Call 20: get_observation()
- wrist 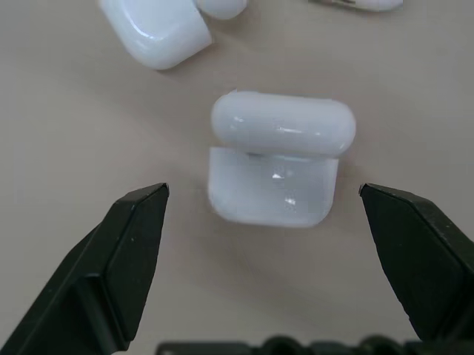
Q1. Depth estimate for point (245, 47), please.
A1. 4.3 inches.

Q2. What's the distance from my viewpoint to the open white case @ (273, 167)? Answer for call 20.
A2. Roughly 4.0 inches.

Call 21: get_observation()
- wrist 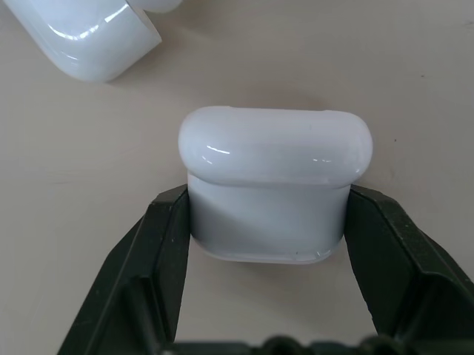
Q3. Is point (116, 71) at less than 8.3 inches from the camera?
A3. yes

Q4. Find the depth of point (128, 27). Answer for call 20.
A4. 3.8 inches or so.

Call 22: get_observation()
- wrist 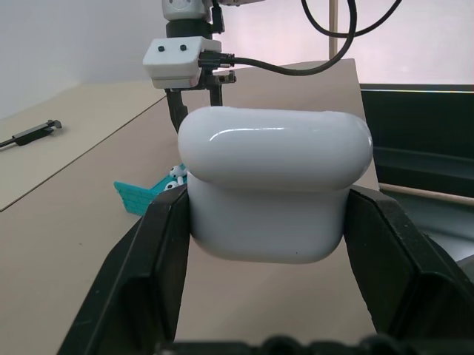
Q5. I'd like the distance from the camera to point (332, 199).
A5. The depth is 3.3 inches.

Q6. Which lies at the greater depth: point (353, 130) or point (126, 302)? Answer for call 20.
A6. It would be point (353, 130).

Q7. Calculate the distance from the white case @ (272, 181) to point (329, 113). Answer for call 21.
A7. It's about 0.9 inches.

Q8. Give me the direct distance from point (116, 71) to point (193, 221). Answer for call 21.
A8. Estimated: 2.0 inches.

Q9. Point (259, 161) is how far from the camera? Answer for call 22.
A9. 2.9 inches from the camera.

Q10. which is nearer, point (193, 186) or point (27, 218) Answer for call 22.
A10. Point (193, 186) is in front.

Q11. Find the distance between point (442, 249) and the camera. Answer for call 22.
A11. Maybe 2.5 inches.

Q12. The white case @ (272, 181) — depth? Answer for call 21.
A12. Depth: 3.0 inches.

